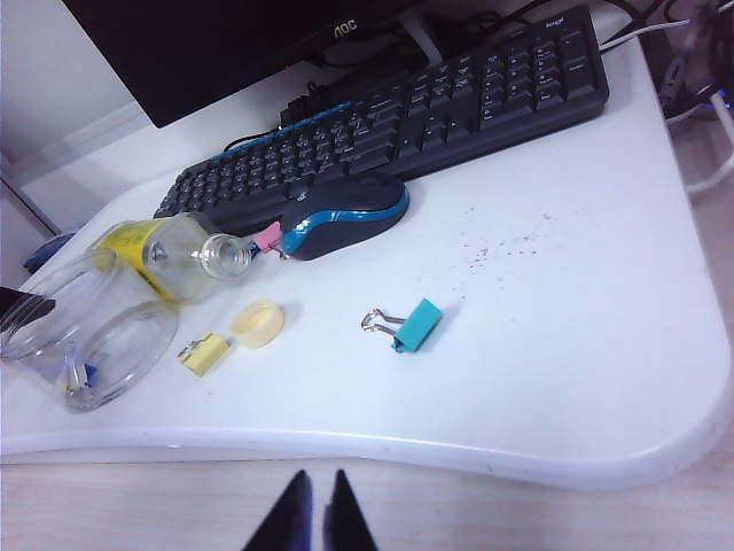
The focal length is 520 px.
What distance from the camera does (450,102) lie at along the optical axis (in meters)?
0.400

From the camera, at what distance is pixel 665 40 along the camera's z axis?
0.393m

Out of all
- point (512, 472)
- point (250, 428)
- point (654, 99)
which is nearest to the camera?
point (512, 472)

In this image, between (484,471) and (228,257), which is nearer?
(484,471)

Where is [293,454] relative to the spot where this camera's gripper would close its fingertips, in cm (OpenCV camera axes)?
(-3.3, 5.7, 17.7)

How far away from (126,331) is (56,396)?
7.0 cm

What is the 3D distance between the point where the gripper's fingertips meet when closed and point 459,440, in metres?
0.118

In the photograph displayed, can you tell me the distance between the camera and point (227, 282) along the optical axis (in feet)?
1.296

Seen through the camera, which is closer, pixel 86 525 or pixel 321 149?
pixel 86 525

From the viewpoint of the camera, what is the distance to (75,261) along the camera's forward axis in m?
0.407

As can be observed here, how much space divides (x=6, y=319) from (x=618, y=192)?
1.346ft

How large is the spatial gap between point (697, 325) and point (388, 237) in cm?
19.1

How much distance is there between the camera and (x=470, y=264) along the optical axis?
280 mm

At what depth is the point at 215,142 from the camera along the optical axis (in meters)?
0.717

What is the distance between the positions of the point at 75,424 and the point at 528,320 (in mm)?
305

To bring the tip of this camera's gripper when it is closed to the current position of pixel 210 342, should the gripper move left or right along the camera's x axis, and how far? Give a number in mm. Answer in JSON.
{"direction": "left", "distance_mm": 94}

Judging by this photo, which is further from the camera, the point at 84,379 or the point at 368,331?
the point at 84,379

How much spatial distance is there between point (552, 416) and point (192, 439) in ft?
0.643

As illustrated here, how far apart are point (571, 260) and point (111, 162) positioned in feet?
2.473

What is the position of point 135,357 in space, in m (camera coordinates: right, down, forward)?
(-0.162, 0.057, 0.358)

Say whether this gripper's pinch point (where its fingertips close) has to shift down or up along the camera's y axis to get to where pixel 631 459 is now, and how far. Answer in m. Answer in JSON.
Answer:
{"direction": "down", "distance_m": 0.023}

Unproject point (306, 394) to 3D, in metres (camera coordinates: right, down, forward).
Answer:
(-0.034, 0.061, 0.264)

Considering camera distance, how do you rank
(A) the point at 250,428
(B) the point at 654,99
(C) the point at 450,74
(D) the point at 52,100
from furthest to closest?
(D) the point at 52,100, (C) the point at 450,74, (B) the point at 654,99, (A) the point at 250,428

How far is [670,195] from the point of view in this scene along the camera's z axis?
9.83 inches

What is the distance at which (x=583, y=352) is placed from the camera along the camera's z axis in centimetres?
20.6

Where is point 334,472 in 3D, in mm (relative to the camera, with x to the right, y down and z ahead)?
(-22, 108, 285)

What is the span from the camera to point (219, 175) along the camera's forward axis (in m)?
0.528
